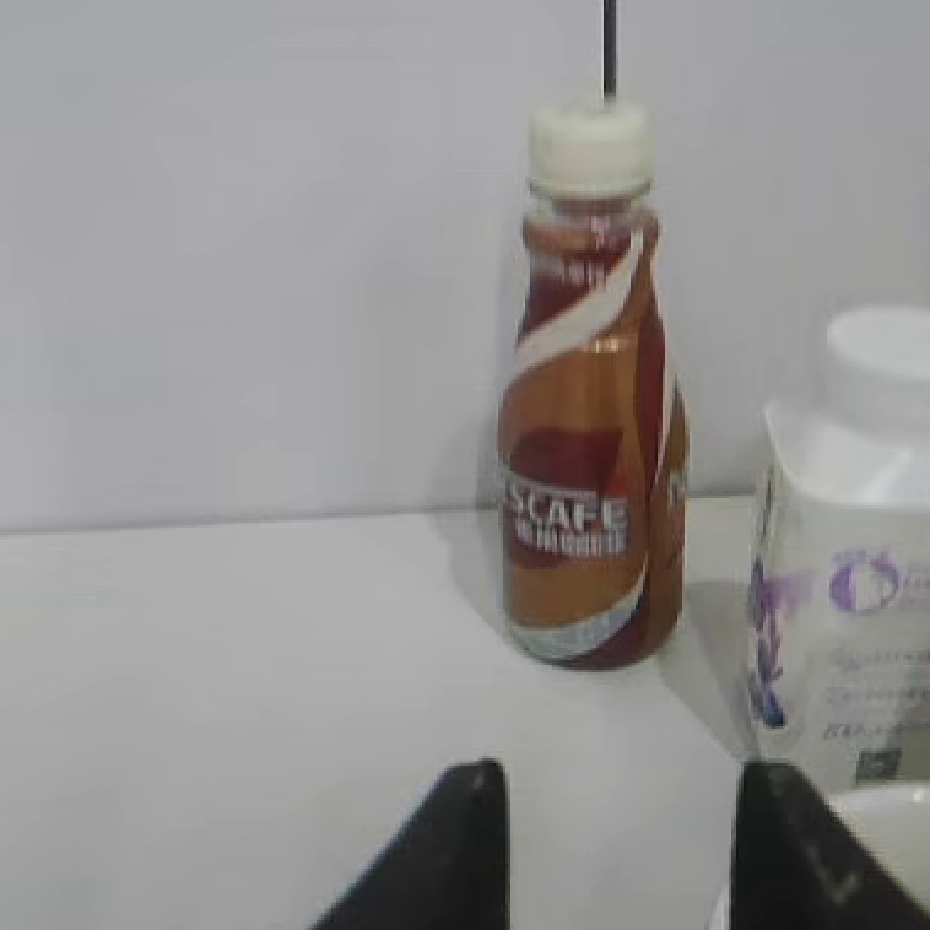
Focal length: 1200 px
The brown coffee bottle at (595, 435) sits 0.22 meters from the gripper's fingertips.
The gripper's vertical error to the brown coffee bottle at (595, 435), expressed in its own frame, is 0.02 meters down.
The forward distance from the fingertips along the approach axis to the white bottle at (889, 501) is 0.16 meters.
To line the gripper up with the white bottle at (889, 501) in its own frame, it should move 0.06 meters to the right and 0.02 meters down.
